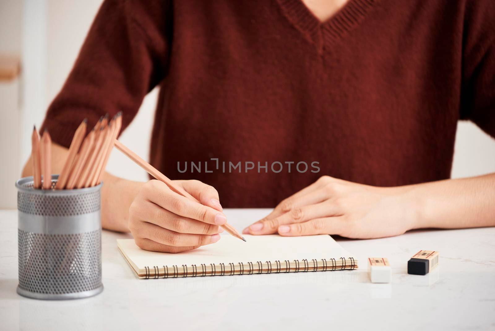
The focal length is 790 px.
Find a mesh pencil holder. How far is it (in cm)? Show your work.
Pixel: (59, 241)
Edge pixels: (53, 176), (63, 298)
Apparent size = sqrt((63 - 53)^2 + (298 - 176)^2) = 122 px
Real size ≈ 10.3 cm
Depth = focal length * real size / apparent size = 790 * 10.3 / 122 = 66.7 cm
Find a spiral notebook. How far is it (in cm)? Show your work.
Pixel: (241, 258)
Edge pixels: (128, 262), (350, 254)
Apparent size = sqrt((350 - 128)^2 + (262 - 254)^2) = 222 px
Real size ≈ 21.6 cm
Depth = focal length * real size / apparent size = 790 * 21.6 / 222 = 76.9 cm
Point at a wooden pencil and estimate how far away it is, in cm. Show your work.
Pixel: (167, 182)
Edge pixels: (114, 141), (245, 240)
Apparent size = sqrt((245 - 114)^2 + (240 - 141)^2) = 164 px
Real size ≈ 15.8 cm
Depth = focal length * real size / apparent size = 790 * 15.8 / 164 = 76.1 cm
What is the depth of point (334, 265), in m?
0.76
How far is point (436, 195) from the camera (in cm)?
96.4
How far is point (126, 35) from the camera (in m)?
1.15
